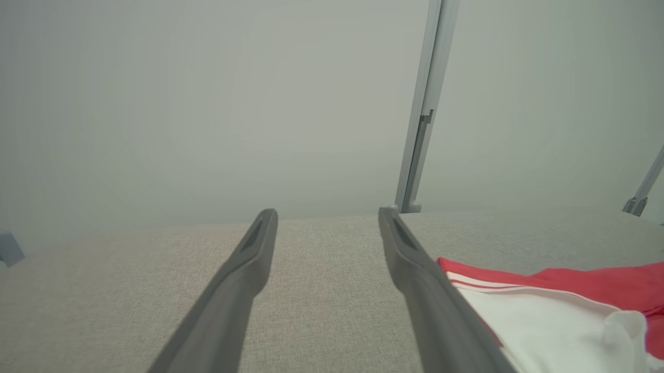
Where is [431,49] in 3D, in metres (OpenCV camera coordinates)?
(0.229, -0.339, 0.589)

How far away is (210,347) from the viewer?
0.176ft

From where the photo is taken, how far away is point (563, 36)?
622 millimetres

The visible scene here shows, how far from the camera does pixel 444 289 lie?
0.07m

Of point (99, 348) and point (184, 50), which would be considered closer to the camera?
point (99, 348)

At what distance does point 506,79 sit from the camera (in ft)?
2.12

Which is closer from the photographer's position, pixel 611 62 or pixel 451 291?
pixel 451 291

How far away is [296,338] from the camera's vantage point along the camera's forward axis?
0.20 meters

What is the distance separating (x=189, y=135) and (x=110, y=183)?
20.9 centimetres

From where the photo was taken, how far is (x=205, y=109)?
0.53 metres

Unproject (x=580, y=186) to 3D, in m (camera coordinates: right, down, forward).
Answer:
(0.862, -0.024, 0.850)

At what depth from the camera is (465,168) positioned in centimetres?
74.2

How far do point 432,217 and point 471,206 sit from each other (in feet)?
1.56

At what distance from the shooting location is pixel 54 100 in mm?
455

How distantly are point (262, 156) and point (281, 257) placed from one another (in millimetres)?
355

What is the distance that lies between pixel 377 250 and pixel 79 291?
1.050 ft

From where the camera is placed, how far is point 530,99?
68.3 cm

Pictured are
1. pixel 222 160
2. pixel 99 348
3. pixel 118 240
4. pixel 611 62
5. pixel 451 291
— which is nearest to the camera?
pixel 451 291

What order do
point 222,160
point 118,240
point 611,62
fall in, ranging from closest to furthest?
point 118,240, point 222,160, point 611,62

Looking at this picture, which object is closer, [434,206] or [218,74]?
[218,74]

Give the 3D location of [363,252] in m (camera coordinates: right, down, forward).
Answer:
(0.037, 0.072, 0.313)

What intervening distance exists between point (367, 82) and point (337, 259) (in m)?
0.45

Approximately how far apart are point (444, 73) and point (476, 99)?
12.2 centimetres
